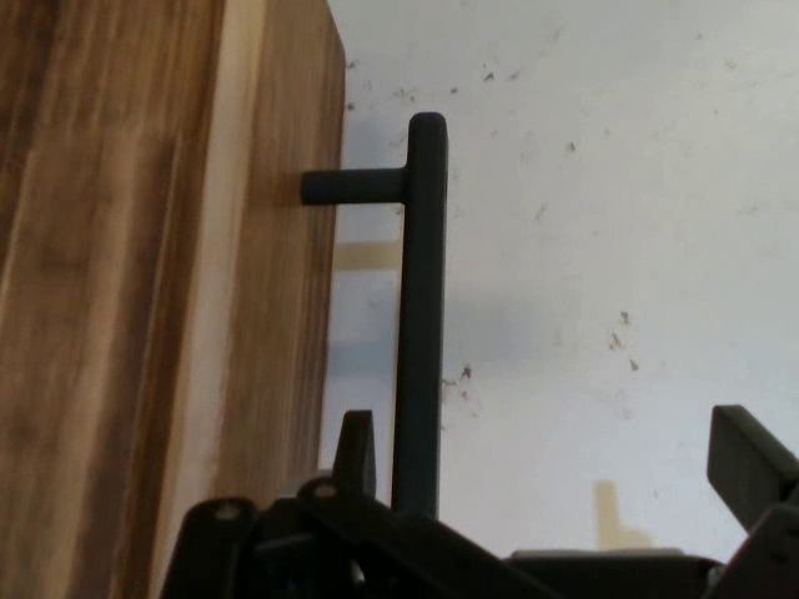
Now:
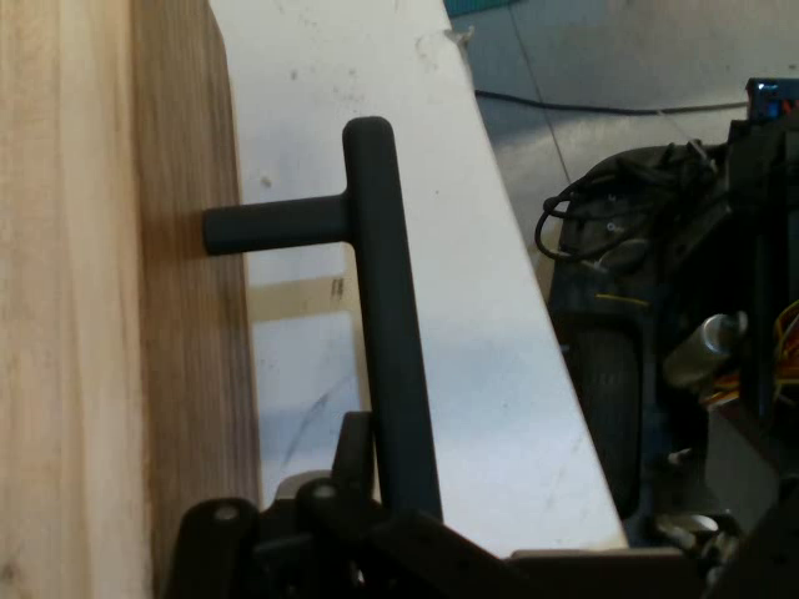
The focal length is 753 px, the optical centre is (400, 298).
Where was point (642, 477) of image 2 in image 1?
out of view
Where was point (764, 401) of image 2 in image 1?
out of view
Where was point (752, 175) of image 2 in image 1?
out of view
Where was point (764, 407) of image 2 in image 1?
out of view
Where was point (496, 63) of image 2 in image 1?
out of view
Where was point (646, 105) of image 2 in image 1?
out of view
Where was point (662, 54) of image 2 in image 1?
out of view
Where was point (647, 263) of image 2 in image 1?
out of view
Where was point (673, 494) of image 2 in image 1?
out of view
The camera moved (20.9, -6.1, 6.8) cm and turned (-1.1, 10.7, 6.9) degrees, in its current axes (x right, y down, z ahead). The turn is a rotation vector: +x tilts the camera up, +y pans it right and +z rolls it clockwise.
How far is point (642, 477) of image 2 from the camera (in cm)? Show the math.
In image 1: out of view, so can't triangulate
Estimated depth ≈ 72.2 cm
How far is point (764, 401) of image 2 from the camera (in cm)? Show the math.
In image 1: out of view, so can't triangulate
Estimated depth ≈ 57.0 cm
